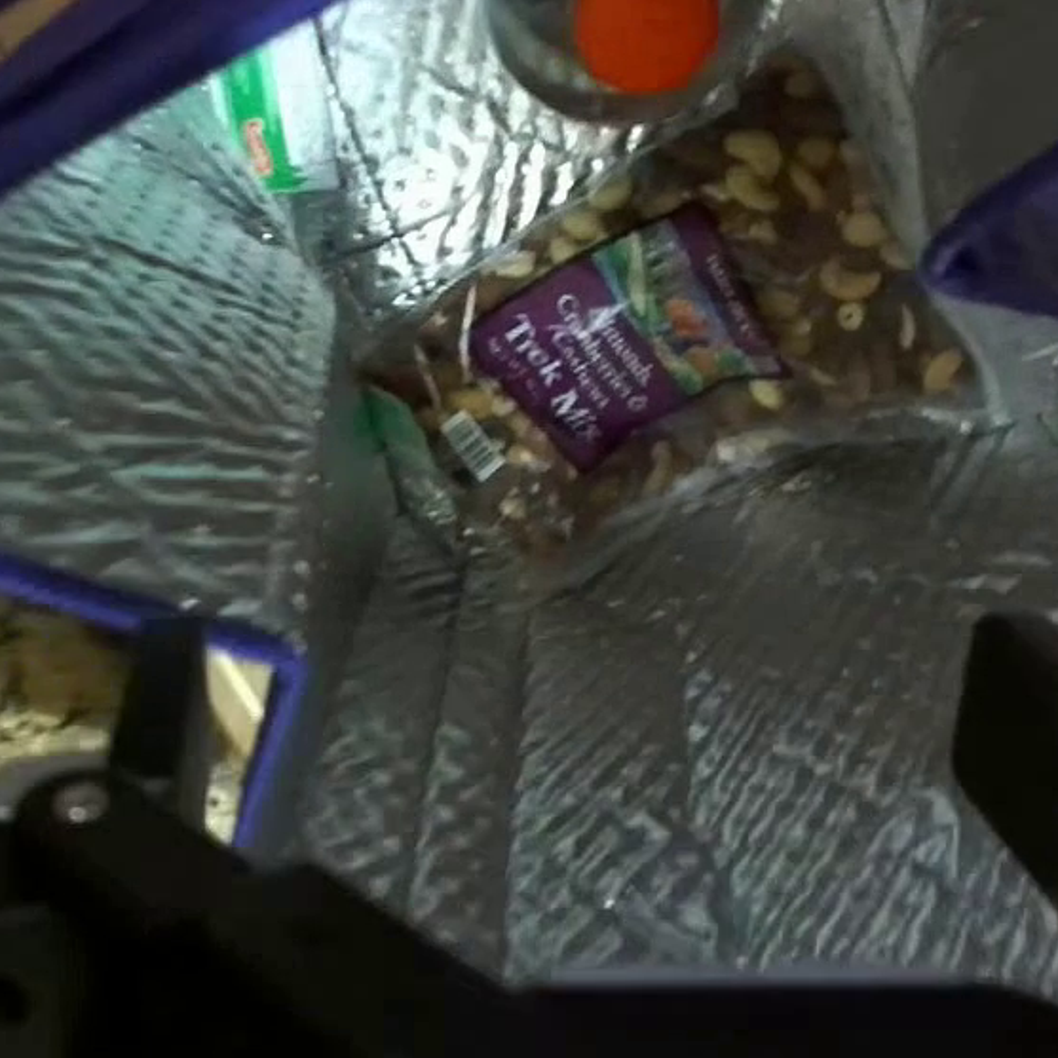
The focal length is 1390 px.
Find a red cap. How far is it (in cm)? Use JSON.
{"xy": [650, 21], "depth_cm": 47.9}
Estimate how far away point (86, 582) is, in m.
0.232
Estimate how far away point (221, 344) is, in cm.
33.4
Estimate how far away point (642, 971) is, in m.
0.355
